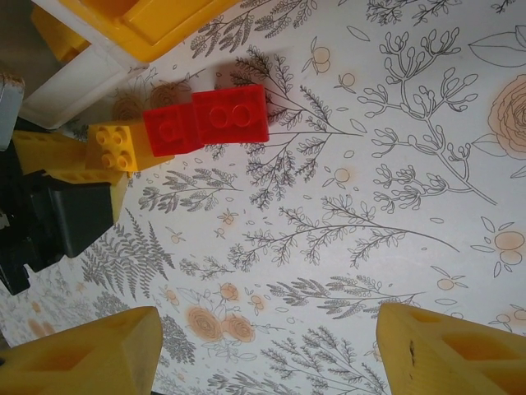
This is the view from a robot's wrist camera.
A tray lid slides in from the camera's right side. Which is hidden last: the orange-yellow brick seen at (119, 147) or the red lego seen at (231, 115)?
the orange-yellow brick

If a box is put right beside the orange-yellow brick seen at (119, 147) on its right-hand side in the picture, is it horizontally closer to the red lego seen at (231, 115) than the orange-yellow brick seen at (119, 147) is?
yes

